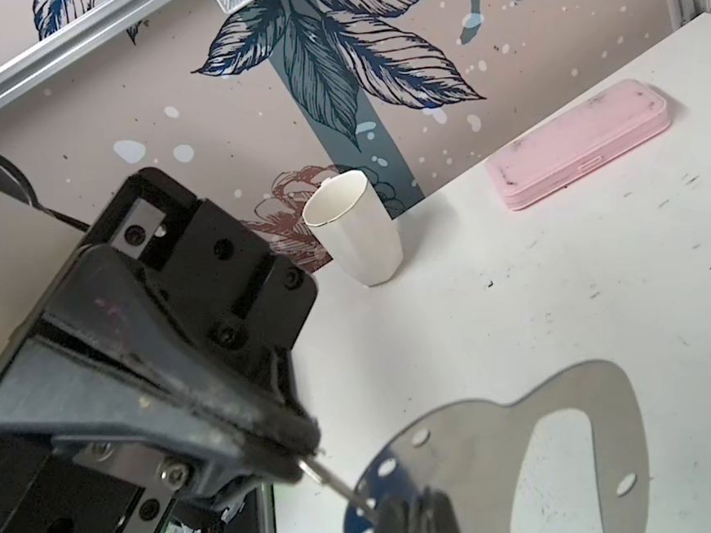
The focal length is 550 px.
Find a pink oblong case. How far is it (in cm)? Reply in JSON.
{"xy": [623, 117], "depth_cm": 61.6}
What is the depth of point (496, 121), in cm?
80.2
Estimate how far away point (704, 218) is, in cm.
50.3
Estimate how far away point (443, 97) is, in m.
0.764
